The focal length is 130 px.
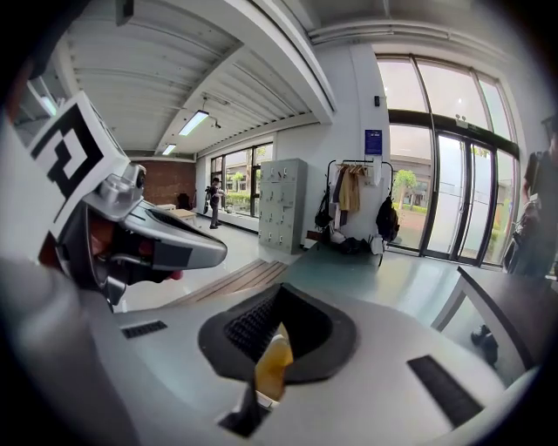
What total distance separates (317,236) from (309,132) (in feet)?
6.370

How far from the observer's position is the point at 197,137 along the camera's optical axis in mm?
3120

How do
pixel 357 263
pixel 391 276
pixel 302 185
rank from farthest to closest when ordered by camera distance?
pixel 302 185
pixel 357 263
pixel 391 276

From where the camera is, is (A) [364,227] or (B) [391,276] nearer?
(B) [391,276]

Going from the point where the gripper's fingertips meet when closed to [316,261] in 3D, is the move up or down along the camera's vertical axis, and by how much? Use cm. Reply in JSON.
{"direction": "down", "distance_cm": 50.8}

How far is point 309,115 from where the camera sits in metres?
2.008

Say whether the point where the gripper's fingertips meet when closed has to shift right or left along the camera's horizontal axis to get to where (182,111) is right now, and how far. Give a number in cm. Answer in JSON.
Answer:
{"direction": "left", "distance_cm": 199.2}

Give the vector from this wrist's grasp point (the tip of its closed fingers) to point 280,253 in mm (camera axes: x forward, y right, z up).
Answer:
(2258, -10, -566)

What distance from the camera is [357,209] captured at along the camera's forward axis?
1.893 metres

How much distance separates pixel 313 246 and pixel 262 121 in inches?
107.59

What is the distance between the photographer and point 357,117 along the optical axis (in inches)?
65.05

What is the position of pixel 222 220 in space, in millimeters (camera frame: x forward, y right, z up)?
(3862, -1807, -45)

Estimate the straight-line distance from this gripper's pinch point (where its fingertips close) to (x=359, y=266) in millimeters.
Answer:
1856

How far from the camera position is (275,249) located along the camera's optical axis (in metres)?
2.476

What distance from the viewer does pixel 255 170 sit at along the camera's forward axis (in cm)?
319.5

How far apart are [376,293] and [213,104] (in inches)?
148.17

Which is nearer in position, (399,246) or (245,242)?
(399,246)

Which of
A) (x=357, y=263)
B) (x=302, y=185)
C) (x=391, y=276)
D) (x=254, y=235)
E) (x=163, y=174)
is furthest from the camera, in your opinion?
(x=163, y=174)

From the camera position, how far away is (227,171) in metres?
3.797

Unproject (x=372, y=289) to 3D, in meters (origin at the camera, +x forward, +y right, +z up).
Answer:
(1.110, 0.952, -0.733)

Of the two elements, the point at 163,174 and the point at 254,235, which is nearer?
the point at 254,235

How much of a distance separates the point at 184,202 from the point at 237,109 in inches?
170.79

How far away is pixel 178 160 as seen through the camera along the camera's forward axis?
13.544ft

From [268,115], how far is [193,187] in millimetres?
4514

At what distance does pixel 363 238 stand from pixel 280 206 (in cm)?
151.4

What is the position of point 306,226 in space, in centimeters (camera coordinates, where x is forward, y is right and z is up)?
(251.9, 49.0, -14.7)

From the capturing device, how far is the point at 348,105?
1672mm
